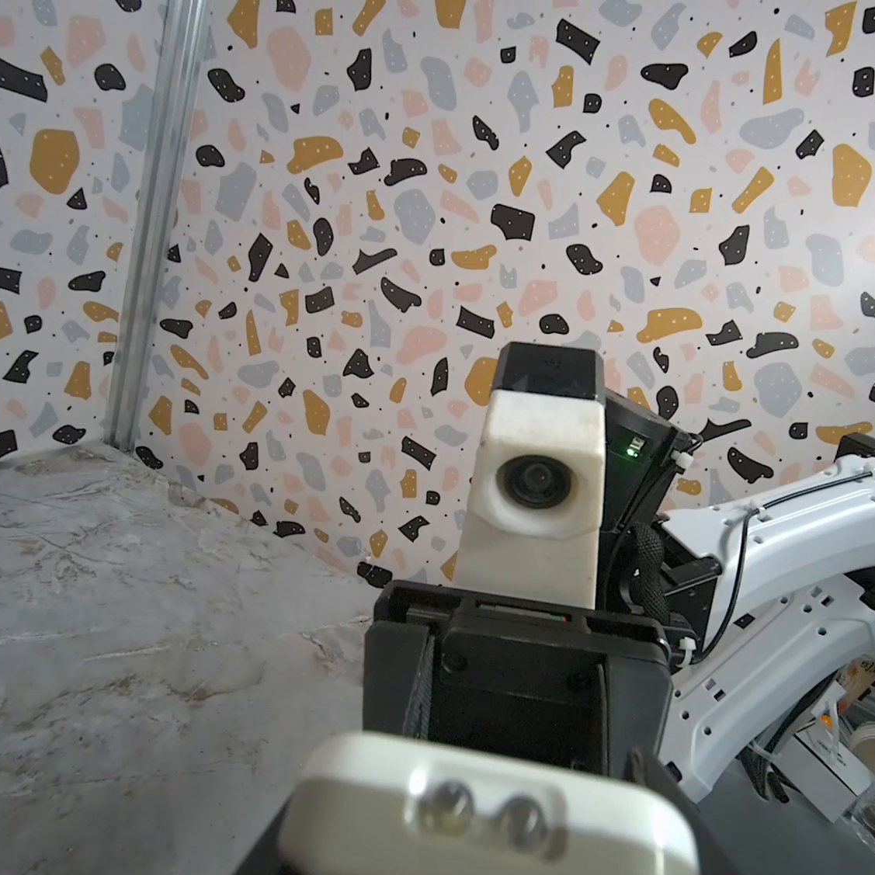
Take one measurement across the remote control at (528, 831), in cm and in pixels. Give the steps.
Actual size ≈ 4.9 cm
Edge pixels: (277, 831), (691, 831)
Size in the image = 691 - 277 = 414 px
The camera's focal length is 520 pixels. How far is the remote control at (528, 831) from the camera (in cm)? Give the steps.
Distance = focal length · actual size / size in the image = 520 · 4.9 / 414 = 6.2 cm
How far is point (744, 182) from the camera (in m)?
0.617
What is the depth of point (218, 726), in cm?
45.3
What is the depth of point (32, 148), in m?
0.548
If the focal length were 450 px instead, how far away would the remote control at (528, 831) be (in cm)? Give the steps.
Distance = focal length · actual size / size in the image = 450 · 4.9 / 414 = 5.3 cm
